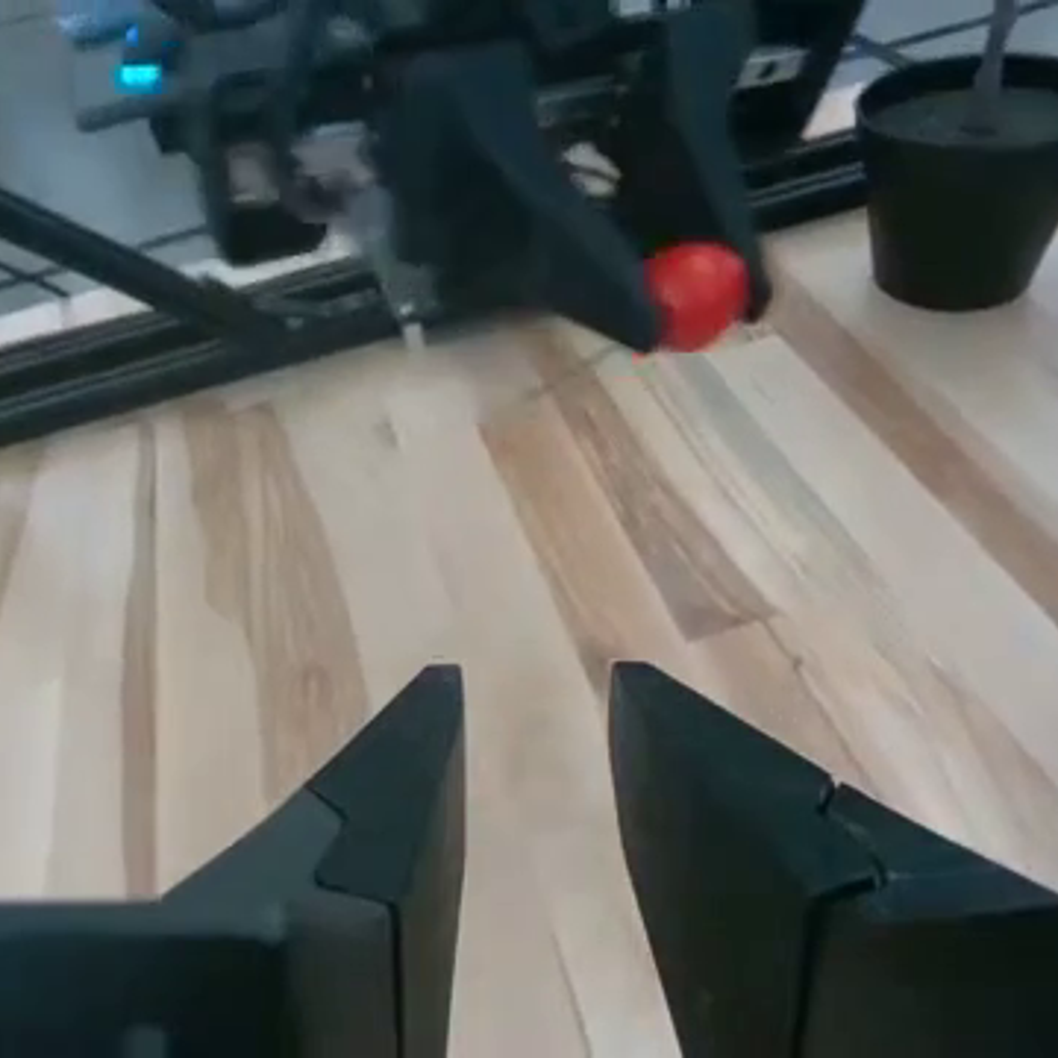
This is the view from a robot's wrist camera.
> I'd like to know the width of the red tomato at pixel (695,268). Answer in a sentence.
From the image, the width of the red tomato at pixel (695,268) is estimated at 22 mm.
